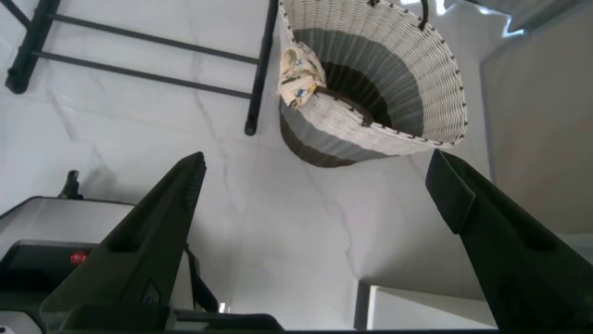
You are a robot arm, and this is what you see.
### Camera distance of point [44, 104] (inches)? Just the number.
36.7

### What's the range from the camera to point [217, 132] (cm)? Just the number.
103.4

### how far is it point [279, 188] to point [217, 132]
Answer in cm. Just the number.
28.9

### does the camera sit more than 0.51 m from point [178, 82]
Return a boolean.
True

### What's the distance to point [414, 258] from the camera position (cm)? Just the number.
107.9

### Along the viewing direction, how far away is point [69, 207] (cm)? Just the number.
66.5

